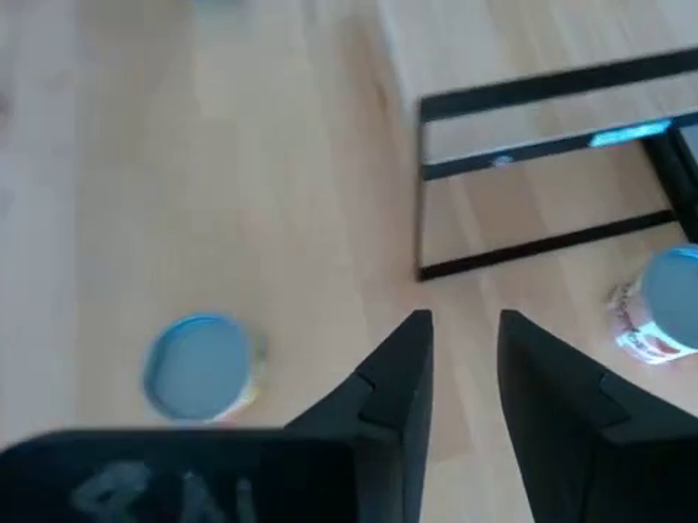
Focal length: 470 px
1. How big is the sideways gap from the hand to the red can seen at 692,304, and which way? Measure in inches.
Right 5.9 in.
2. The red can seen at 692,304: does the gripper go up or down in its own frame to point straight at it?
Down.
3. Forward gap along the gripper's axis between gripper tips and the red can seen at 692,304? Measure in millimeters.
148 mm.
